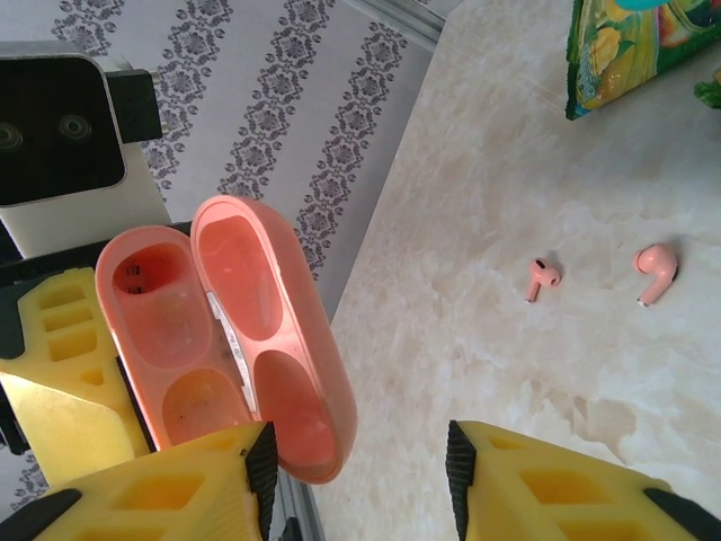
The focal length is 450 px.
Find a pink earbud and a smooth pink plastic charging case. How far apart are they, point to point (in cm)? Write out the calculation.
Pink earbud: pixel (657, 259), depth ≈ 22.1 cm
Smooth pink plastic charging case: pixel (241, 264), depth ≈ 9.3 cm
Gap across the image ≈ 17.4 cm
Depth gap = 22.1 − 9.3 = 12.8 cm
Straight-line distance = √(gap across the image² + depth gap²) = √(17.4² + 12.8²) = 21.6 cm
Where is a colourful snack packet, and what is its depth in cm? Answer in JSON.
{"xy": [624, 45], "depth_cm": 27.6}
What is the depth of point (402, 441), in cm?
40.7
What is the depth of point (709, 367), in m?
0.194
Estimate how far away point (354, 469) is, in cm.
47.5
